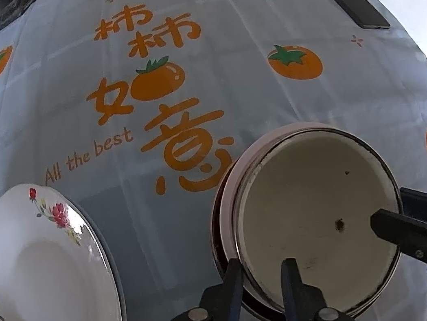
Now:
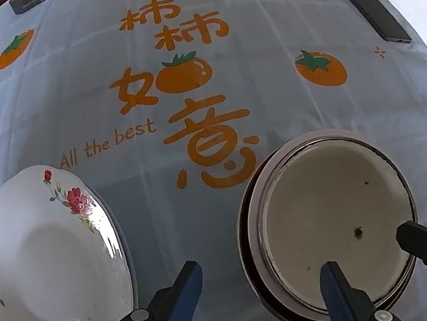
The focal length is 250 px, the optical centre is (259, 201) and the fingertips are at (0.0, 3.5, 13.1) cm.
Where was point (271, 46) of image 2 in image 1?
[244, 43]
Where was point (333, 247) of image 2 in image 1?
[314, 242]
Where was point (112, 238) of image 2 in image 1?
[96, 249]
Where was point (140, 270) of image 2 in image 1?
[124, 278]
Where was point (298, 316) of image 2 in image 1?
[277, 313]
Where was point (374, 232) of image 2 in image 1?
[357, 223]
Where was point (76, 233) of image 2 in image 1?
[65, 247]
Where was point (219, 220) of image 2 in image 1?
[197, 223]
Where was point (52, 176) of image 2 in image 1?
[36, 193]
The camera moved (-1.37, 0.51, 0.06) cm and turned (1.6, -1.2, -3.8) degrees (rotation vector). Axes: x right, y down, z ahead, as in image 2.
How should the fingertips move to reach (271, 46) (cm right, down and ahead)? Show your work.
Match in image 1: (244, 43)
Lens distortion: too large to triangulate
Estimated depth ≈ 24.0 cm
Right of the camera ≈ 1.3 cm
Down from the camera ≈ -17.2 cm
From the fingertips = (right, down, depth) − fingertips = (1.3, -17.2, 24.0) − (0.0, 3.5, 13.1) = (1.3, -20.7, 10.9) cm
Between the fingers? no
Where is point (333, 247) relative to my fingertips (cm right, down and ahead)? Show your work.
Match in image 1: (314, 242)
Lens distortion: too large to triangulate
Estimated depth ≈ 17.7 cm
Right of the camera ≈ 5.5 cm
Down from the camera ≈ 3.4 cm
From the fingertips = (right, down, depth) − fingertips = (5.5, 3.4, 17.7) − (0.0, 3.5, 13.1) = (5.5, -0.1, 4.6) cm
Between the fingers? no
